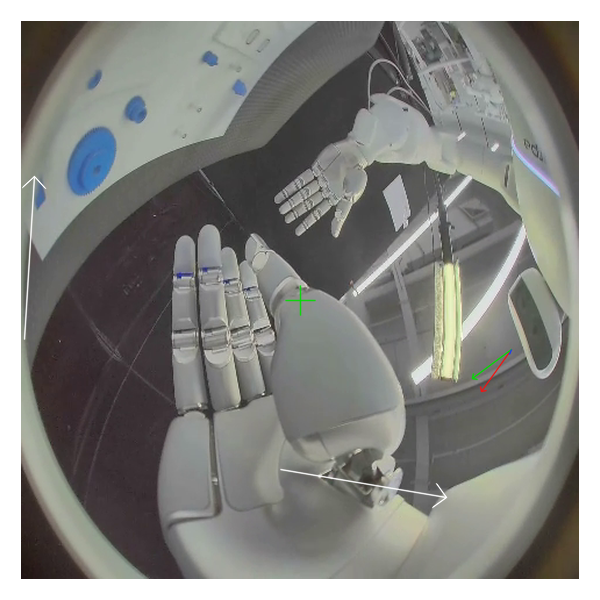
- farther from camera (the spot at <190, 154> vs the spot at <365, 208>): spot at <365, 208>
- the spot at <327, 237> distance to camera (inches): 43.0
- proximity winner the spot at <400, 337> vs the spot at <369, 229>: spot at <369, 229>
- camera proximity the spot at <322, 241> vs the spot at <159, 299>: spot at <159, 299>
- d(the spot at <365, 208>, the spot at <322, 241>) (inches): 15.4
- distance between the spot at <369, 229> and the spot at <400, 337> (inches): 91.1
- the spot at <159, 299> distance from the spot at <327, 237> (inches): 42.1
